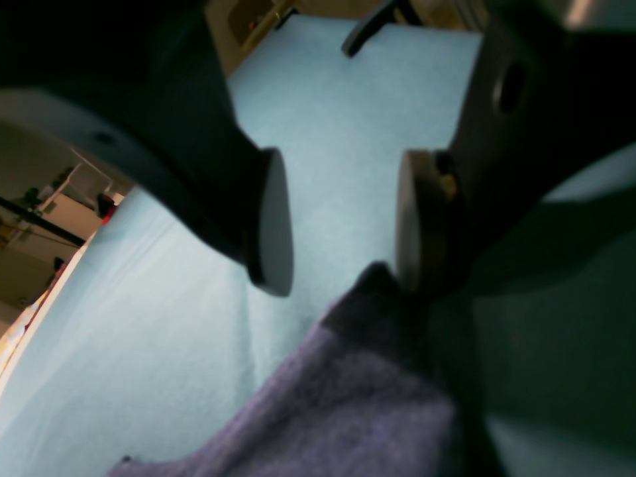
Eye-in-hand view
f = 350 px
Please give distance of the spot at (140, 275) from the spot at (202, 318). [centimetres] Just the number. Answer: 18.6
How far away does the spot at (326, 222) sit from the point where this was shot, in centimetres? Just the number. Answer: 17.8
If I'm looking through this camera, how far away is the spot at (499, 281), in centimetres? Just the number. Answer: 9.5
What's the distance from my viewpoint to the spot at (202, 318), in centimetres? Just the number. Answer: 21.6
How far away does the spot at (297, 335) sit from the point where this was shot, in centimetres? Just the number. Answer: 14.5
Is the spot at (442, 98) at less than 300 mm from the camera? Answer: Yes
